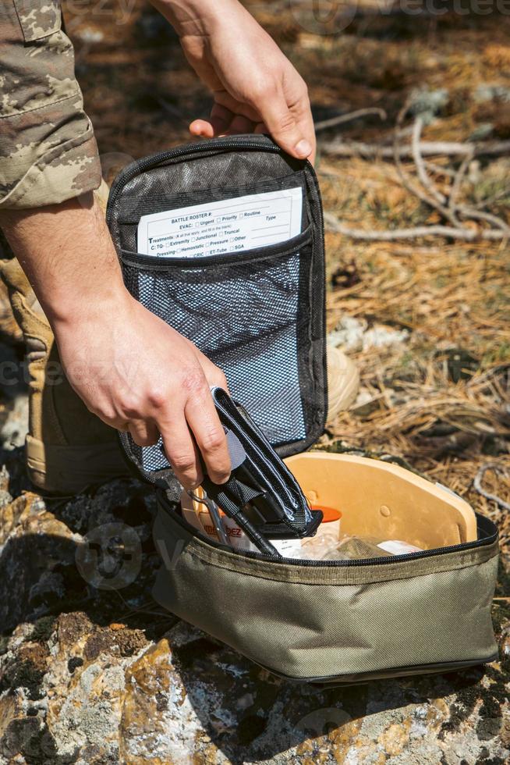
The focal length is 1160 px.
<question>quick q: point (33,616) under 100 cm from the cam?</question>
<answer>yes</answer>
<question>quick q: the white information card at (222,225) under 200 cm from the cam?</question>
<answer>yes</answer>
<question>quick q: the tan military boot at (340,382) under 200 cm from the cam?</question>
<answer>yes</answer>
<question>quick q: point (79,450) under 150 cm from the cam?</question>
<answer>yes</answer>
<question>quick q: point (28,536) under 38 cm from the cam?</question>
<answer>no</answer>
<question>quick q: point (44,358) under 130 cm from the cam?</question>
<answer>yes</answer>
